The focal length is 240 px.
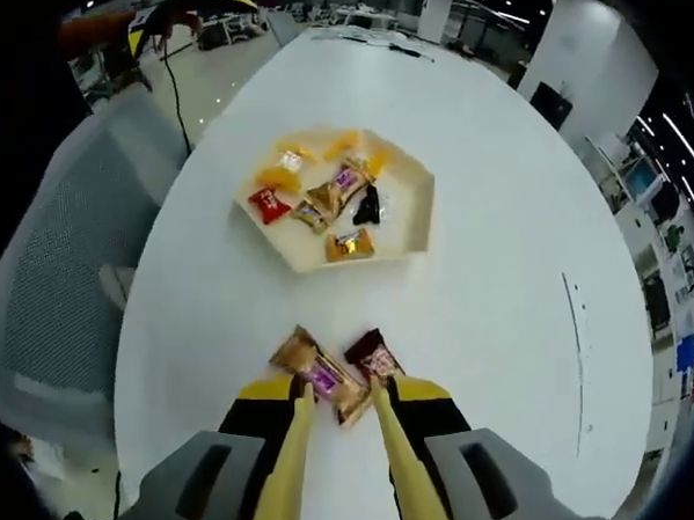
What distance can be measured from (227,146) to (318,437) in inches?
14.81

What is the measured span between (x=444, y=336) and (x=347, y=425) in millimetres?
119

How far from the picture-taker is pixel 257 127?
33.2 cm

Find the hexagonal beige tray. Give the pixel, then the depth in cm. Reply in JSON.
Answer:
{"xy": [423, 213], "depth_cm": 24.8}

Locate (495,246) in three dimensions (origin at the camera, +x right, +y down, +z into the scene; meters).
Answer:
(0.189, -0.019, 0.272)

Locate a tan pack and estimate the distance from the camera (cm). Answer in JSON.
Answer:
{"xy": [293, 350], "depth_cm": 17.8}

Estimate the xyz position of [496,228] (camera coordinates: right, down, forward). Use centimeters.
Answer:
(20.3, -4.4, 28.7)

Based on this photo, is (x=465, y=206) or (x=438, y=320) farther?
(x=465, y=206)

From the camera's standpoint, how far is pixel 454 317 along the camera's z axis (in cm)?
21.9

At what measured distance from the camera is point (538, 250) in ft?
0.929

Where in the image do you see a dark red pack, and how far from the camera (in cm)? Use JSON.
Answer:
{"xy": [373, 356], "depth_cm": 18.2}

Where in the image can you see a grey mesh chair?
(59, 288)

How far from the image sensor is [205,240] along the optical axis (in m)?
0.228

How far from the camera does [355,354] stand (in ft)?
0.595

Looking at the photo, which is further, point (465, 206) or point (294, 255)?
point (465, 206)

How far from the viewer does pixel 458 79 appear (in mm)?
656

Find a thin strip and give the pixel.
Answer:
(577,336)

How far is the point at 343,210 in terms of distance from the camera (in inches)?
10.00

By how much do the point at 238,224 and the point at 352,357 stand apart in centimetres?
17.7

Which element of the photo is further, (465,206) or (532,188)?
(532,188)

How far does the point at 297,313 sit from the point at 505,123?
2.407 ft

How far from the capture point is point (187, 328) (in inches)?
7.19

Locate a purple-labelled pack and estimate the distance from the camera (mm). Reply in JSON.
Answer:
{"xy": [326, 382], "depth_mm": 163}
